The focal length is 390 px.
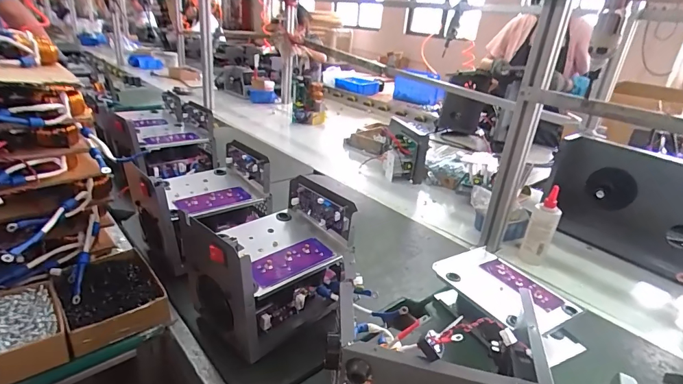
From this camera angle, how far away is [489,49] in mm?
2006

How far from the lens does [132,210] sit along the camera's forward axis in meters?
0.92

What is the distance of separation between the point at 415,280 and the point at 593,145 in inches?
24.36

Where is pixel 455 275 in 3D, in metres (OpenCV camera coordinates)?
(0.199, 0.145, 0.678)

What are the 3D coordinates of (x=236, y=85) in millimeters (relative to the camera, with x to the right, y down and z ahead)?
(-619, -631, 2305)

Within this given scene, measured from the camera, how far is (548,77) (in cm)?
74.3

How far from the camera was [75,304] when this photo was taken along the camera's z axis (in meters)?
0.58

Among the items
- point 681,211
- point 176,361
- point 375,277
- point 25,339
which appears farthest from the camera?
point 681,211

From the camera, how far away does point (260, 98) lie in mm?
2124

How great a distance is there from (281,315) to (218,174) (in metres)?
0.38

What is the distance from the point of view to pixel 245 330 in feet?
1.70

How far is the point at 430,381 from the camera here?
0.39 meters

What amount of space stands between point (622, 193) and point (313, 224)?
78.0cm

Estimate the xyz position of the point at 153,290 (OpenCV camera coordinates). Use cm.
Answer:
(-30.1, 15.8, 62.5)

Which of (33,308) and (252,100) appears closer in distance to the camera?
(33,308)

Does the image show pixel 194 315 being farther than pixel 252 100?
No

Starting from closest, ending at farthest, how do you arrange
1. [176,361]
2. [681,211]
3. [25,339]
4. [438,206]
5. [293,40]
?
[25,339], [176,361], [681,211], [438,206], [293,40]

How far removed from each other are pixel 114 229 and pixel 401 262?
61.3 cm

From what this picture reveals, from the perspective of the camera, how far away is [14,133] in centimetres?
57.1

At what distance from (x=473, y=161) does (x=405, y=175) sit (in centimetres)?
23.1

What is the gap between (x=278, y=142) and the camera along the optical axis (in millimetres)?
1649

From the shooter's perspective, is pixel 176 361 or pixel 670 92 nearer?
pixel 176 361

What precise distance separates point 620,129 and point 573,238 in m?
0.77
